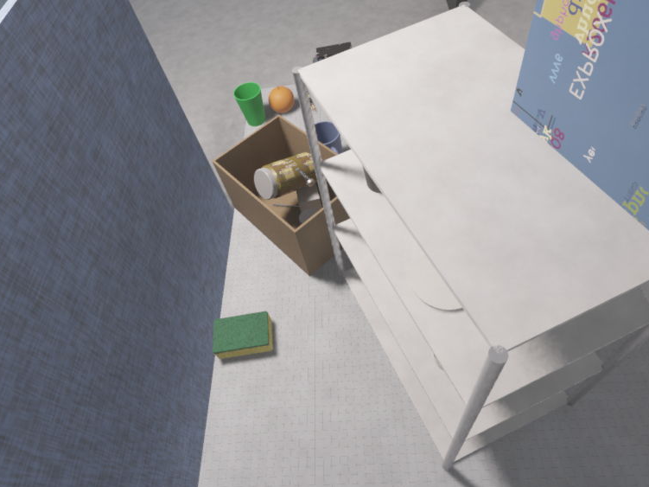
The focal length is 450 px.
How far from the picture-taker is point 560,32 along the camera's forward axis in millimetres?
381

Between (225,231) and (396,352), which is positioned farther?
(225,231)

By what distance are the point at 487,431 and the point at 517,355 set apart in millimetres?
342

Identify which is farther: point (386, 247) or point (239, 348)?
point (239, 348)

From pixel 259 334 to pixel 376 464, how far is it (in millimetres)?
324

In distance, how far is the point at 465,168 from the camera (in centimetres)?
45.1

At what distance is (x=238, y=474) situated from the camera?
2.637ft

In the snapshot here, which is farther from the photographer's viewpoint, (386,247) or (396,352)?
(396,352)

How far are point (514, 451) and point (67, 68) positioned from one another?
1125mm

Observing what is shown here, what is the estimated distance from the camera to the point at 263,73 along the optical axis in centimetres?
253.3

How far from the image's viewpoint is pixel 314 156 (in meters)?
0.702

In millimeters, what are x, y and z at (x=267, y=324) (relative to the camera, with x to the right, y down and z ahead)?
(-117, 166, 922)

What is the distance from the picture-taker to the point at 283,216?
44.20 inches

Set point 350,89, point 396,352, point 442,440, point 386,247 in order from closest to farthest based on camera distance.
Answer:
point 350,89
point 386,247
point 442,440
point 396,352

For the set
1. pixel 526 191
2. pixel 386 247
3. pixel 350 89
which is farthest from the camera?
pixel 386 247

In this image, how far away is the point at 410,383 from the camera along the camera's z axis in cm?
84.4

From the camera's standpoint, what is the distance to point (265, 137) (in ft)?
3.591

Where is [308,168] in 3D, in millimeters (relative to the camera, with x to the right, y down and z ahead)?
(-38, -173, 1040)

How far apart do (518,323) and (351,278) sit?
2.112 ft

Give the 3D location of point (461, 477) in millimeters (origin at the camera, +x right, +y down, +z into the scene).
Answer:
(227, 390, 751)

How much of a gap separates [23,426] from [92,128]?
61.5 centimetres

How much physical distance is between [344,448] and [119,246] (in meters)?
0.682

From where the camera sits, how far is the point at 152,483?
1112 mm
